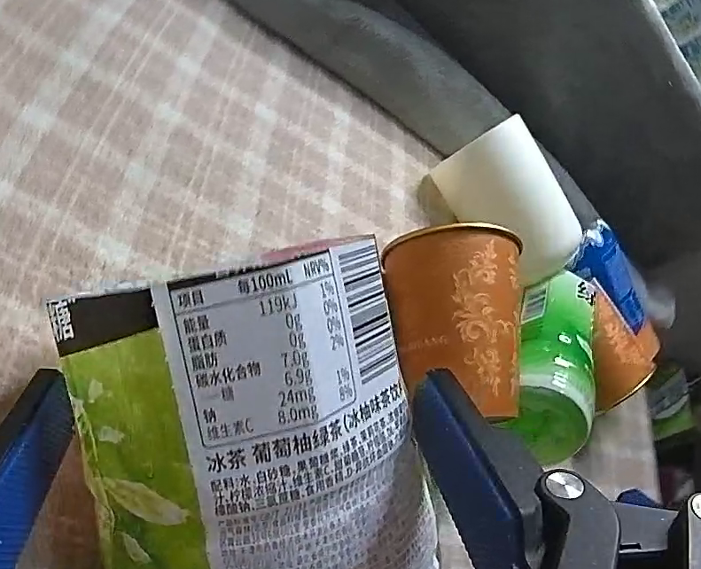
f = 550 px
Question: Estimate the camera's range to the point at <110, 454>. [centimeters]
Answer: Its depth is about 9.0 centimeters.

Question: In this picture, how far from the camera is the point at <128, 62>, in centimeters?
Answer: Close to 21.6 centimeters.

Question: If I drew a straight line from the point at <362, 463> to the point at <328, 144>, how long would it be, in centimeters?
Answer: Straight line: 23.2 centimeters.

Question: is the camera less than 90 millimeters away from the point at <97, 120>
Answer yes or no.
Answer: no

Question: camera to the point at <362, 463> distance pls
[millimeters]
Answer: It's 98 millimeters away.

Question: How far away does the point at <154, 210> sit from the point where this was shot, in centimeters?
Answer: It's roughly 20.1 centimeters from the lens.

